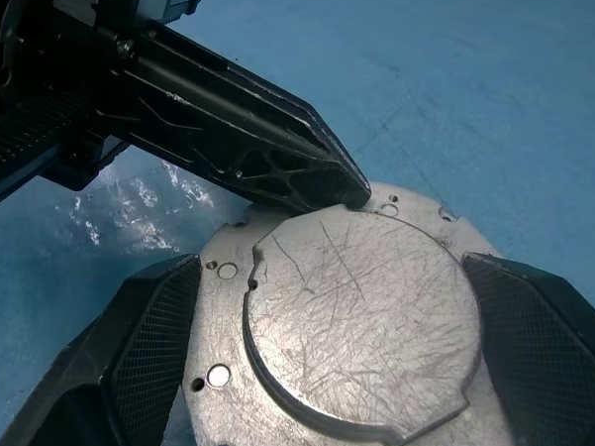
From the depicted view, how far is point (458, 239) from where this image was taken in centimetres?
10.6

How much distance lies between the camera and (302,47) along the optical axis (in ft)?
0.79

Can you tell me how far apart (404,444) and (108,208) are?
0.455 feet

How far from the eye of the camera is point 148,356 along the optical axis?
0.07 m

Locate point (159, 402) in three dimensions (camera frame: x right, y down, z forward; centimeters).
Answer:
(-2.6, 3.4, 7.3)

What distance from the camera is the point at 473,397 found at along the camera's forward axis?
3.14 inches

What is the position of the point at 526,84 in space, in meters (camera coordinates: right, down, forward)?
(0.132, -0.080, 0.230)

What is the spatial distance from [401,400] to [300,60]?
7.99 inches

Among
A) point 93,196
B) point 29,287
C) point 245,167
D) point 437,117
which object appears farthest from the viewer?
point 437,117

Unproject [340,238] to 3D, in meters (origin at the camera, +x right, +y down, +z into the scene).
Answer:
(0.011, 0.004, 0.099)

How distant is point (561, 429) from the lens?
6.9 cm

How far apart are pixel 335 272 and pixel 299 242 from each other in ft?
0.04

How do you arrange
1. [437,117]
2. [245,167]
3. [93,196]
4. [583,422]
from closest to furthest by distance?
[583,422]
[245,167]
[93,196]
[437,117]

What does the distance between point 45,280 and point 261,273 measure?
9.5 centimetres

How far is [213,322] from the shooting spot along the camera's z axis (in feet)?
0.29

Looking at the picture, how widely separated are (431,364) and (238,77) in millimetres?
80

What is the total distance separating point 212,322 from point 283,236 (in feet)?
0.09

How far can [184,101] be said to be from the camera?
93 mm

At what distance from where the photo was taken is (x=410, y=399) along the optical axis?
7.7 cm

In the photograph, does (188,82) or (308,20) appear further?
(308,20)

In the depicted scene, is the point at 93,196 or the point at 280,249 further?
the point at 93,196

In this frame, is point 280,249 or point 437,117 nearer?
point 280,249

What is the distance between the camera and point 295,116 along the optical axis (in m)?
0.10
